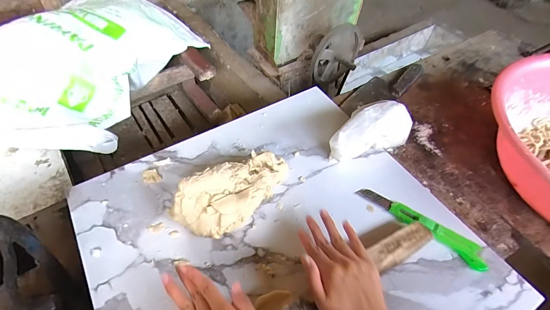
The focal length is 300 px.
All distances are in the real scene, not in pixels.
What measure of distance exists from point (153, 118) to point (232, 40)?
81.6cm

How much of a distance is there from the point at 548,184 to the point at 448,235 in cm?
13.6

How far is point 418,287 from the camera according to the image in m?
0.401

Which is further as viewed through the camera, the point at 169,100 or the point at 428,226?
the point at 169,100

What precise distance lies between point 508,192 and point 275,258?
0.409m

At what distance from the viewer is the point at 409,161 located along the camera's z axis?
546mm

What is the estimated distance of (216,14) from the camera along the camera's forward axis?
4.982ft

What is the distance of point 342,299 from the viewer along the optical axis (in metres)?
0.335

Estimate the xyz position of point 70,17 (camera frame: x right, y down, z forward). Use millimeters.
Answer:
(-542, -365, 807)

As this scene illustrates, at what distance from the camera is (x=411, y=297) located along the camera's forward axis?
0.395 metres

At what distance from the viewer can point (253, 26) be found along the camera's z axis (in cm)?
97.0

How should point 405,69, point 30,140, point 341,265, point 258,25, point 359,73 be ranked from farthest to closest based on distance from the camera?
point 359,73, point 258,25, point 30,140, point 405,69, point 341,265

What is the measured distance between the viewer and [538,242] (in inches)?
18.02

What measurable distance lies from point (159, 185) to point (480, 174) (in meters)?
0.546

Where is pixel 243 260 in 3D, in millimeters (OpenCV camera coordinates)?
(-43, 145, 419)

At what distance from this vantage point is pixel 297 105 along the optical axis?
0.612 m

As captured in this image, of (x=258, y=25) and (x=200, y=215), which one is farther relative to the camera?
(x=258, y=25)

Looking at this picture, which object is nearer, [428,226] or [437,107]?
[428,226]

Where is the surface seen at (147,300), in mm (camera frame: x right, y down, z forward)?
(-162, 184, 385)

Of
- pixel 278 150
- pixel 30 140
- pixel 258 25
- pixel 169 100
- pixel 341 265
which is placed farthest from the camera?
pixel 169 100

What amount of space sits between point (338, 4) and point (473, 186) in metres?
0.693

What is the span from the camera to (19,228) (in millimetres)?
415

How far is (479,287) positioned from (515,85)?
1.170 feet
